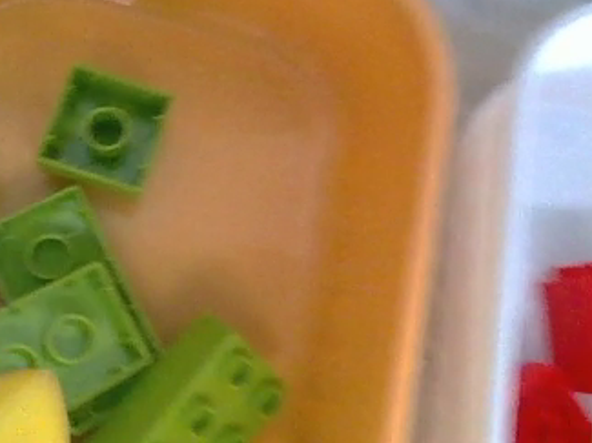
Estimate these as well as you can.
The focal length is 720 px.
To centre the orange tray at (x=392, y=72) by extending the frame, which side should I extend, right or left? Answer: Right
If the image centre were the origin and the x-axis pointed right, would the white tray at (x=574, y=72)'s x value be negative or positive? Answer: Positive
